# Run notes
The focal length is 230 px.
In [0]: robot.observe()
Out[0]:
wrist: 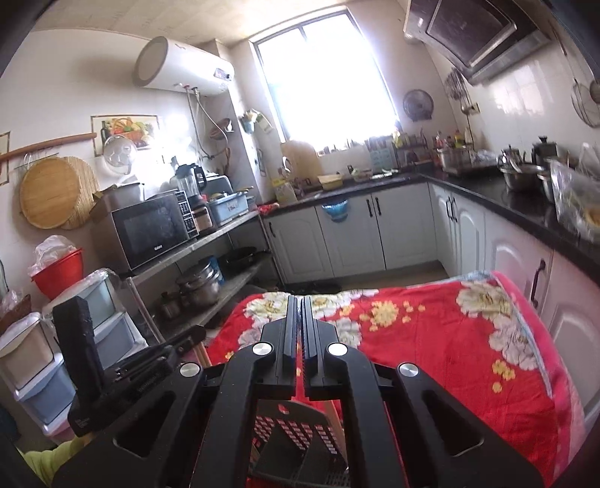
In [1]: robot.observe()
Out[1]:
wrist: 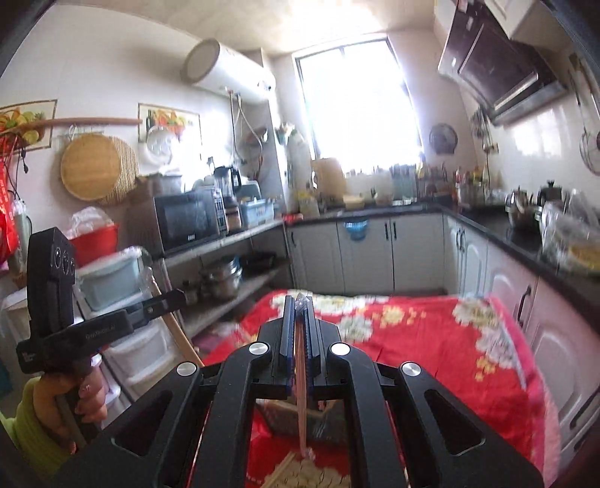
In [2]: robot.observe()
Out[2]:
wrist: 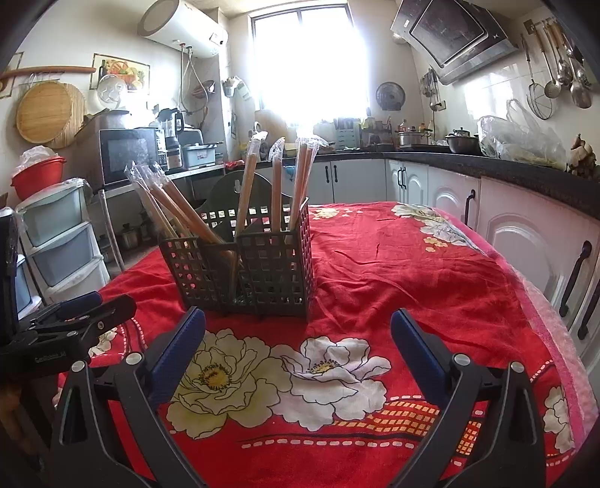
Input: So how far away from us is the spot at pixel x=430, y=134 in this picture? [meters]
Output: 1.33
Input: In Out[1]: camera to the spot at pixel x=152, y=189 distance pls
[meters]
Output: 0.88
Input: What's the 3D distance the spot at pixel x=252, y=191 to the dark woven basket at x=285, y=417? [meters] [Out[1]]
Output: 1.78
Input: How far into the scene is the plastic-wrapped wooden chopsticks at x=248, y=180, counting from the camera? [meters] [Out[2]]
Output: 0.20
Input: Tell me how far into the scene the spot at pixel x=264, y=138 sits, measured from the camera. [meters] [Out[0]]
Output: 2.10
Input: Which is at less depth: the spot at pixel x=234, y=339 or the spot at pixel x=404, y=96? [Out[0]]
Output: spot at pixel x=234, y=339
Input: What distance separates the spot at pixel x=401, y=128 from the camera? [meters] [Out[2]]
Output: 1.58
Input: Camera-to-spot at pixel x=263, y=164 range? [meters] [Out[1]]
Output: 2.11
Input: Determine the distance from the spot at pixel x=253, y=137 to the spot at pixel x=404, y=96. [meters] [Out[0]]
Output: 1.49
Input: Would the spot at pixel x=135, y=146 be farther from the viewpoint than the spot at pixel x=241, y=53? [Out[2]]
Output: no
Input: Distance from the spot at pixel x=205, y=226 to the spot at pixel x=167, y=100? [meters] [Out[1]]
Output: 1.05
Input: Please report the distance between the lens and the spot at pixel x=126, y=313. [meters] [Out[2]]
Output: 0.13
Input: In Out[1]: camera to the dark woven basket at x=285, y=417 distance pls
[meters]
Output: 0.26
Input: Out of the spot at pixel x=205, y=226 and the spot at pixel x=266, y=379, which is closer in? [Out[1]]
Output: spot at pixel x=266, y=379
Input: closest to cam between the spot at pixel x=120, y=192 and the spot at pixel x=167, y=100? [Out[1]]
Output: spot at pixel x=120, y=192
